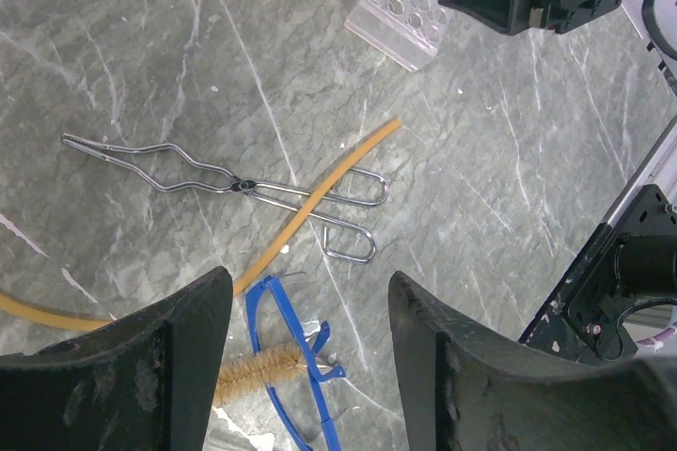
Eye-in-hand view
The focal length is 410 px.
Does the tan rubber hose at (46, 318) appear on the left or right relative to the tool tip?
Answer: left
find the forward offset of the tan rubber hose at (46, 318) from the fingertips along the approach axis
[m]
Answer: about 0.034 meters
